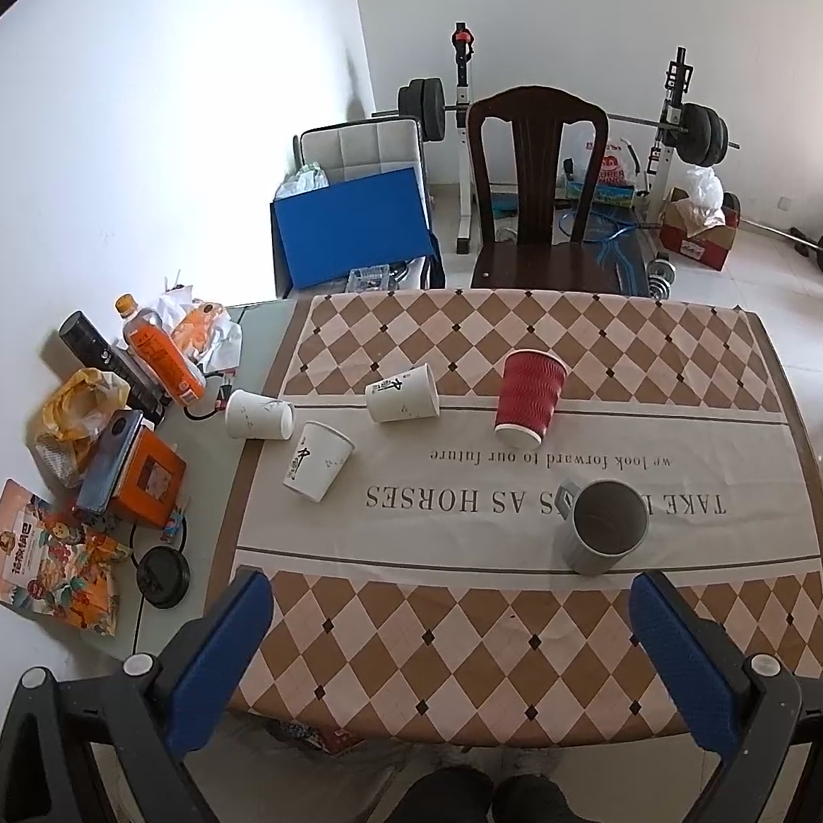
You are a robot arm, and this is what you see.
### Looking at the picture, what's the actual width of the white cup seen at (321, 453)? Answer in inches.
Roughly 2.4 inches

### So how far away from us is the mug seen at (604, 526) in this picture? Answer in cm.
Roughly 46.9 centimeters

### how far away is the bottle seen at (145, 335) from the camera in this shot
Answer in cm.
Roughly 50.3 centimeters

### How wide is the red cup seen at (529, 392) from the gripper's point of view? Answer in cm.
Roughly 7.3 centimeters

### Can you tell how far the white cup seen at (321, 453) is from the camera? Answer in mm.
Roughly 522 millimeters

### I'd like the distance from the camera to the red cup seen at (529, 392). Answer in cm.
Roughly 53.1 centimeters

